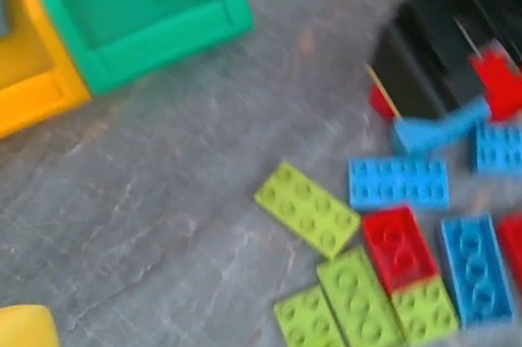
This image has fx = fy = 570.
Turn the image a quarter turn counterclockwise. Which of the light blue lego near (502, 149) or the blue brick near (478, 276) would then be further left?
The light blue lego
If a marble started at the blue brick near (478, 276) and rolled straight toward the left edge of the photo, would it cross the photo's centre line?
Yes
